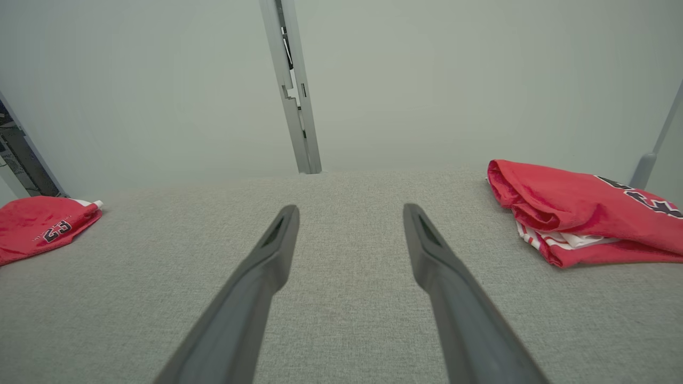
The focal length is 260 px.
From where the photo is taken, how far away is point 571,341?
0.632 ft

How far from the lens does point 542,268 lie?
25.2 cm

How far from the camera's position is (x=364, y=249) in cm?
29.8

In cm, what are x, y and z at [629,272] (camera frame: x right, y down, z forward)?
(27.3, 7.7, 23.6)

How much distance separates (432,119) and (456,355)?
73.8cm

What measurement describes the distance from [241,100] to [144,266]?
564 mm

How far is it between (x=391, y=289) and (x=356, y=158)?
587 millimetres

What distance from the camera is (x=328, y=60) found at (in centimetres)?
67.8

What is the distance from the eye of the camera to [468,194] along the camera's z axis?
376 mm

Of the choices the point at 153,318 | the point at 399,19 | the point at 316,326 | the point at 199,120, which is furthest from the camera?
the point at 199,120

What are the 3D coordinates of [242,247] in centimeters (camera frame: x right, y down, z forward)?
(-12.0, 6.9, 32.2)

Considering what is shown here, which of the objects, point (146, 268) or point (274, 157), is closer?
point (146, 268)

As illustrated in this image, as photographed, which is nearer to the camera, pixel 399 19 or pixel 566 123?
pixel 399 19

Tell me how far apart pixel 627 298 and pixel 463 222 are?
0.155 m

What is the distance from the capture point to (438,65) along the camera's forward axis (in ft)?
2.153

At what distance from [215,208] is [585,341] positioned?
45.7 cm

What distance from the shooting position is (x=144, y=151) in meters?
0.872

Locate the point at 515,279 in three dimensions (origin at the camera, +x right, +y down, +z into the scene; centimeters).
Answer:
(16.3, 8.2, 24.4)

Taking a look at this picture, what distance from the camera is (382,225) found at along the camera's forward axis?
1.087 feet

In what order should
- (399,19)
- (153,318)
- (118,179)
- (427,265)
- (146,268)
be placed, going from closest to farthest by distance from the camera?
(427,265) → (153,318) → (146,268) → (399,19) → (118,179)

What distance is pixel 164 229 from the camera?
1.254 feet

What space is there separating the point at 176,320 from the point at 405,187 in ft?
1.096

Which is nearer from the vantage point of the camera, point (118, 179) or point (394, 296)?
point (394, 296)
